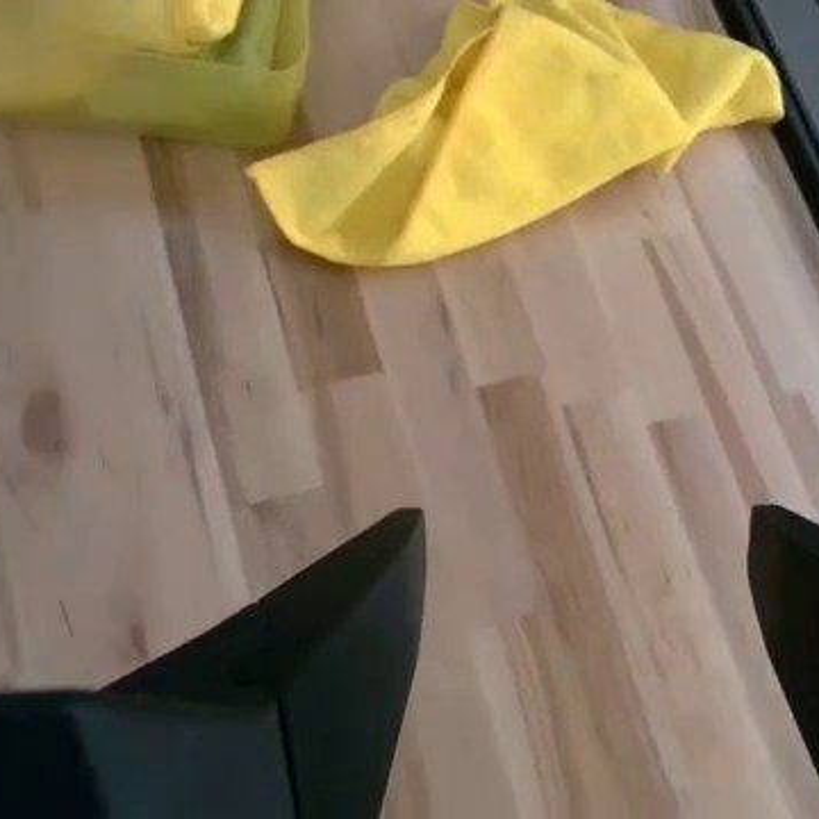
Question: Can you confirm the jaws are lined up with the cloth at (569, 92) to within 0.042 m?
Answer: No.

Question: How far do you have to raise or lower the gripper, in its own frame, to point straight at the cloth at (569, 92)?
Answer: 0.080 m up.

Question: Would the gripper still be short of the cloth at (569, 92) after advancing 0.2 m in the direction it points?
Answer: Yes.

